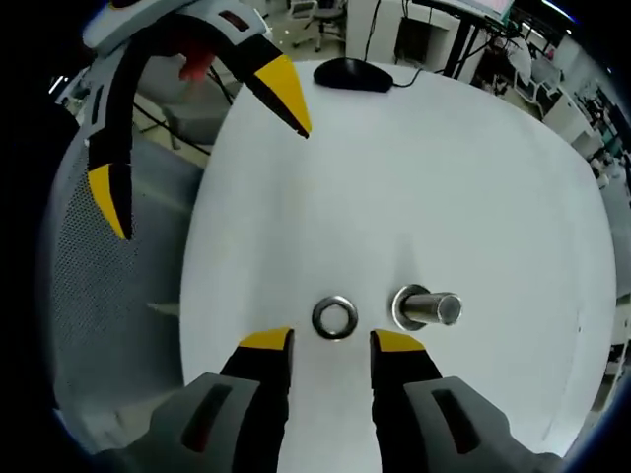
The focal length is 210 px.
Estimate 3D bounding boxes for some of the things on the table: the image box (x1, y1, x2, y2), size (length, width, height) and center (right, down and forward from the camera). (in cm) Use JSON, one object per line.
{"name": "metal peg with base", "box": [390, 285, 462, 331], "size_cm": [3.3, 2.8, 6.7], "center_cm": [6.8, 4.8, 12.0]}

